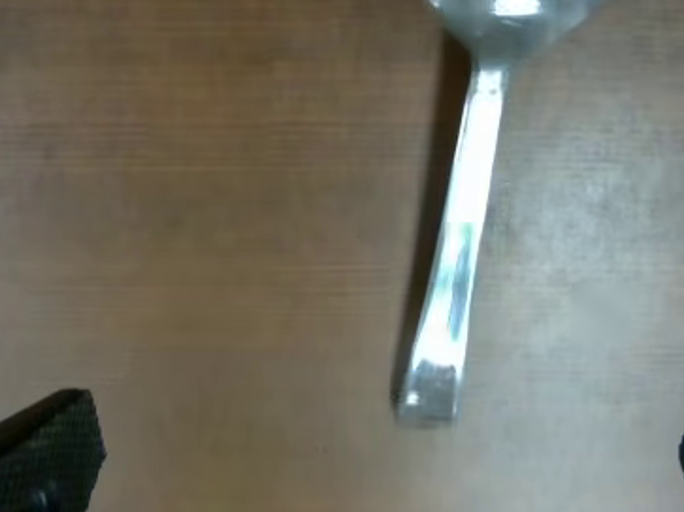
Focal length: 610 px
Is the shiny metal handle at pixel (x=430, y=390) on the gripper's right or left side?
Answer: right
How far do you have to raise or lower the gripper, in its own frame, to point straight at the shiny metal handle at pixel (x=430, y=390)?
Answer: 56 millimetres down
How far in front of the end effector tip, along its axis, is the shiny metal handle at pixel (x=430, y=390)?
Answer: about 69 millimetres
